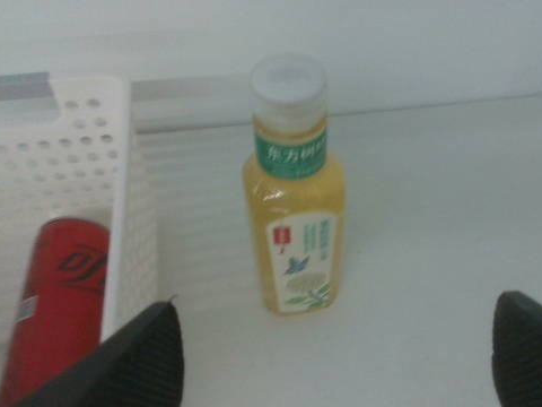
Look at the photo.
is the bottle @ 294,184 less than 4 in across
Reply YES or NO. YES
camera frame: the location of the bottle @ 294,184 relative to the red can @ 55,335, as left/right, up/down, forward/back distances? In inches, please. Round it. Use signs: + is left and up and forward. -6, 3, -1
